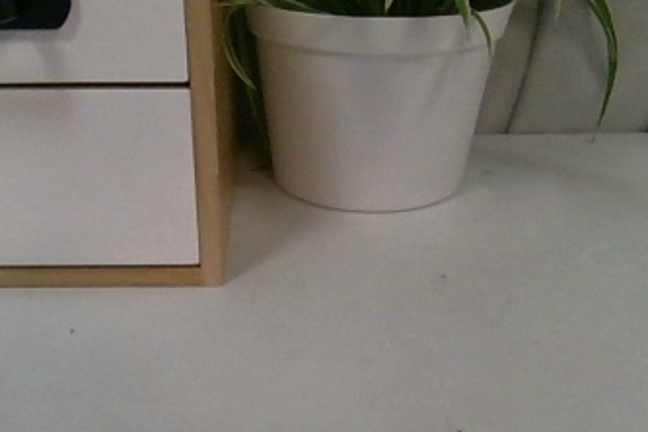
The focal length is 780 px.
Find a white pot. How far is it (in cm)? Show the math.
Pixel: (368, 98)
Endpoints: (264, 106), (476, 117)
Apparent span = sqrt((476 - 264)**2 + (117 - 106)**2) = 212 px
Actual span ~ 14.4 cm
Distance = focal length * actual span / apparent span = 780 * 14.4 / 212 = 53.0 cm
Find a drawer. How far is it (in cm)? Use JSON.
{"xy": [10, 176], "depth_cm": 40.9}
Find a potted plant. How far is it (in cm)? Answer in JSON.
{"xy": [339, 6], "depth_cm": 48.3}
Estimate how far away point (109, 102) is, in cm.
38.7
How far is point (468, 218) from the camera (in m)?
0.529
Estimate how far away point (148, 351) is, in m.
0.394
